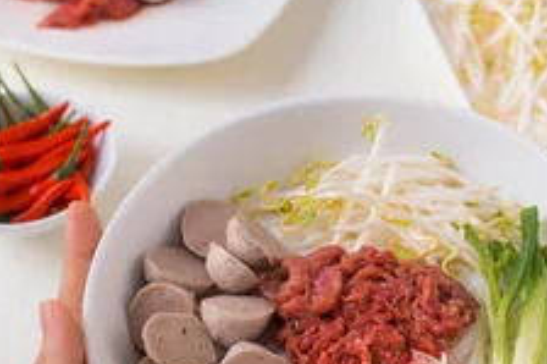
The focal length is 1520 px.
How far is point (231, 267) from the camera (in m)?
0.59
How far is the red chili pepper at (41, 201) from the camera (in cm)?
69.9
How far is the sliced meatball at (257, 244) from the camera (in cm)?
59.6
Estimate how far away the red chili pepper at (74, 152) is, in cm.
70.6
